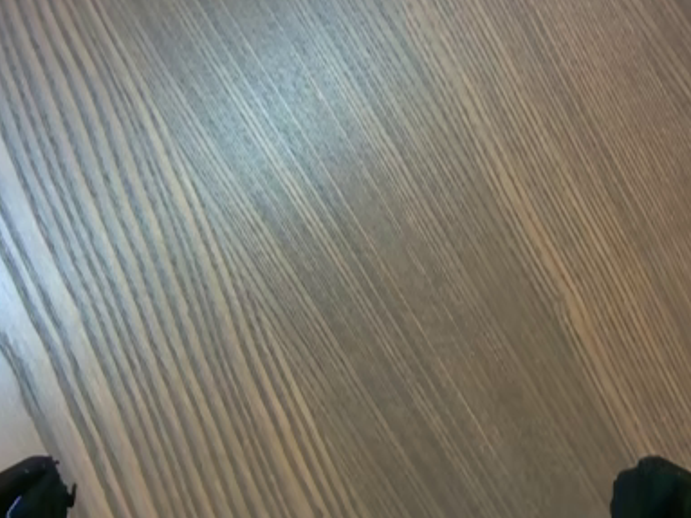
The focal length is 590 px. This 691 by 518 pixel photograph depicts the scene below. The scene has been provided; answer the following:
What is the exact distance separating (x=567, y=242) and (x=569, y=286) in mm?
20

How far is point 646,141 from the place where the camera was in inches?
11.03

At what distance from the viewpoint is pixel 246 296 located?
0.874 ft

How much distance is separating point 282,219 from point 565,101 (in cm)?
14.6

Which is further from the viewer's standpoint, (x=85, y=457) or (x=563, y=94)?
(x=563, y=94)

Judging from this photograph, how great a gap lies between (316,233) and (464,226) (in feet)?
0.225

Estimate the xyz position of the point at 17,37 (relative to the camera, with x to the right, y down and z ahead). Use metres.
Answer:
(-0.151, -0.102, 0.273)

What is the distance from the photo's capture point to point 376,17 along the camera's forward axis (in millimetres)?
281

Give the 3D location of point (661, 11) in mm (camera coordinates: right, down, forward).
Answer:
(154, -121, 287)

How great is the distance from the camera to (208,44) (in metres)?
0.276

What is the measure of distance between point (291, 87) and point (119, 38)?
8.2cm

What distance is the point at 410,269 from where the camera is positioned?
27.0 cm

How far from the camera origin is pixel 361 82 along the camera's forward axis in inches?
10.92

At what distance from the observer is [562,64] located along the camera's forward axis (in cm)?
28.2

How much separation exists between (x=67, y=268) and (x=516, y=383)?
211 millimetres

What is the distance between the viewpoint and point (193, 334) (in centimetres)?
26.4

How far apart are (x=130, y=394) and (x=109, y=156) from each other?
109mm

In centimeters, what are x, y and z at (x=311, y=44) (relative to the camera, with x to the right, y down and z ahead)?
(-1.6, -10.0, 27.8)

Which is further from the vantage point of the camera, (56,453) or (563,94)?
(563,94)

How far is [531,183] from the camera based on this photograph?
10.87 inches
